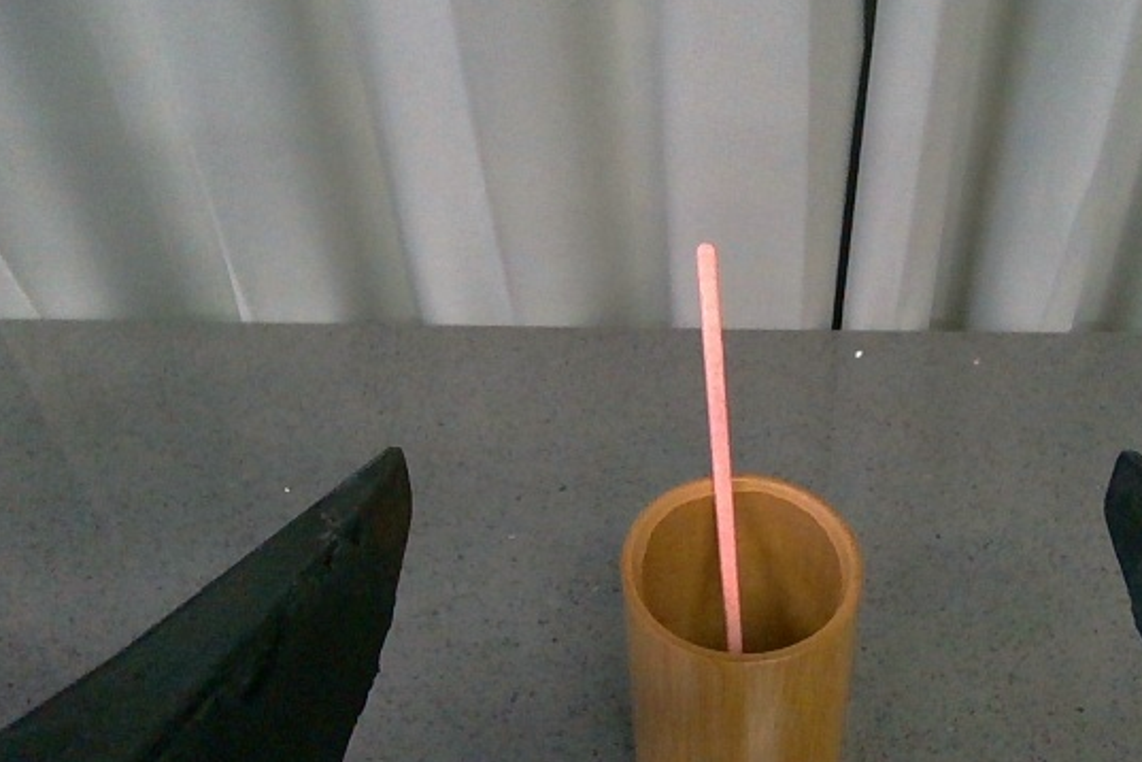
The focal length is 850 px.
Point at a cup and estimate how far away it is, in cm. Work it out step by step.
Position in the image: (753, 718)
Edges: (628, 628), (853, 628)
Apparent size = 853 - 628 = 225 px
Real size ≈ 7.2 cm
Distance from the camera = focal length × real size / apparent size = 850 × 7.2 / 225 = 27.2 cm
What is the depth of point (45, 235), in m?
0.650
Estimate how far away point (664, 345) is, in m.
0.624
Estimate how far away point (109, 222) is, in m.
0.662
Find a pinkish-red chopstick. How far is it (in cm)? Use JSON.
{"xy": [707, 260], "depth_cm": 30.5}
